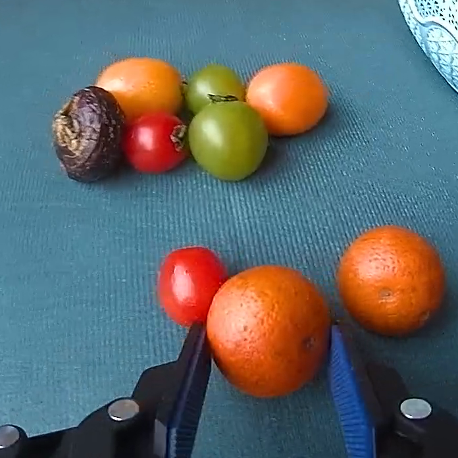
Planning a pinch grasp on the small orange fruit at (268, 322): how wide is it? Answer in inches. Approximately 1.4 inches.
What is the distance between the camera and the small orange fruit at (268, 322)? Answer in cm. It's 10.4 centimeters away.
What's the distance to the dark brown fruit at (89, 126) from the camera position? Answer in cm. About 15.0 centimeters.
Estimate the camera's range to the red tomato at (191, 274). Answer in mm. About 127 millimeters.
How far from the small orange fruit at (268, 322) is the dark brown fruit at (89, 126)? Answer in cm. Close to 10.8 centimeters.
